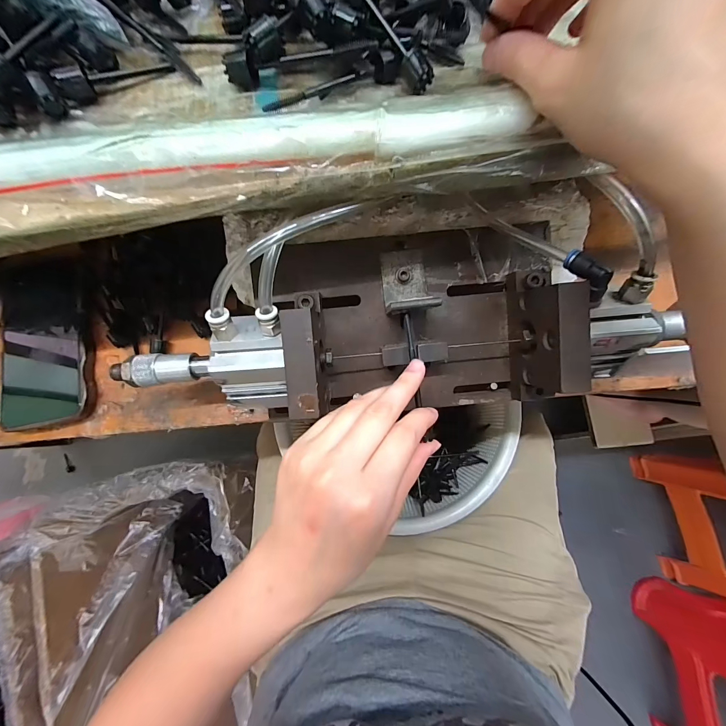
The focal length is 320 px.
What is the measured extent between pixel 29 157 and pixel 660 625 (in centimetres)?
141.0

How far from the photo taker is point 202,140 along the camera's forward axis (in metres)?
0.165

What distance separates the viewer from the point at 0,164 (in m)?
0.171

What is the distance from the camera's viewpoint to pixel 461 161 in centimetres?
17.9

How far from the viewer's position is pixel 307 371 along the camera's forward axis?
0.202 m

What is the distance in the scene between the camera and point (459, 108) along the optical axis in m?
0.168

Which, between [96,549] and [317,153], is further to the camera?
[96,549]

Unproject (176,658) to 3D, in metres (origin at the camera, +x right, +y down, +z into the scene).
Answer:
(-0.118, 0.187, 0.202)

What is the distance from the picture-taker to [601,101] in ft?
0.432

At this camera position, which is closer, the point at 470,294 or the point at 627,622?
the point at 470,294

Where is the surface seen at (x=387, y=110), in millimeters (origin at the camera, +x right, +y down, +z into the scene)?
(13, -131, 165)

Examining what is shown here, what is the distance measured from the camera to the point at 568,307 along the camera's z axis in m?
0.198

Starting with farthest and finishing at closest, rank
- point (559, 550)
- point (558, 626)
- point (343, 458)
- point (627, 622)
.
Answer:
point (627, 622), point (559, 550), point (558, 626), point (343, 458)

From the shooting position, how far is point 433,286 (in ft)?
0.874

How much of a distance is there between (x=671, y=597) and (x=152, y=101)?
1371mm

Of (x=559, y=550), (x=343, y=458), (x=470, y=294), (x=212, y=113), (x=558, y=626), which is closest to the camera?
(x=343, y=458)

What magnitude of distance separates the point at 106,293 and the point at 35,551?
50.6 cm

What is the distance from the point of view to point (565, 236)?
0.931ft

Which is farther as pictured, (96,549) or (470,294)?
(96,549)

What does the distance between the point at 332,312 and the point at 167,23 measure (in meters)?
0.208

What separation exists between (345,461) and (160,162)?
183 millimetres

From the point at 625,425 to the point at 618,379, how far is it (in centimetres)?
62.6

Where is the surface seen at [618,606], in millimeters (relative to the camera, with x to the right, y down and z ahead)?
(723, 691, 903)
